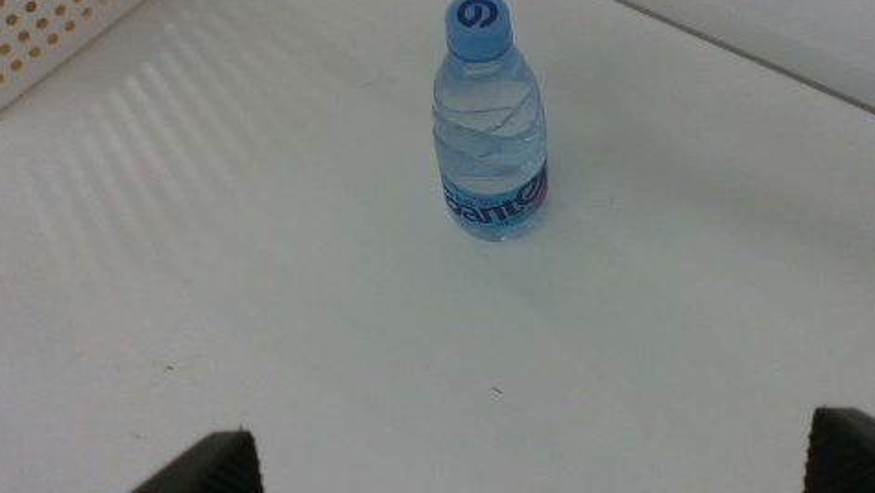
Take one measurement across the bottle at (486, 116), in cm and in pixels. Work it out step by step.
Physical span ≈ 6.1 cm
Edge pixels: (435, 119), (543, 113)
Span in the image = √((543 - 435)² + (119 - 113)²) = 108 px
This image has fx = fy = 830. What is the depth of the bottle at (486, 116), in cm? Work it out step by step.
Depth = focal length · physical span / span in the image = 830 · 6.1 / 108 = 46.9 cm
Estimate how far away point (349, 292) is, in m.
0.509
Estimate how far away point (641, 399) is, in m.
0.473
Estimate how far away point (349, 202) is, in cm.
53.8
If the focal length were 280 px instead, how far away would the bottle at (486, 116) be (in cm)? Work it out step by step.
Depth = focal length · physical span / span in the image = 280 · 6.1 / 108 = 15.8 cm
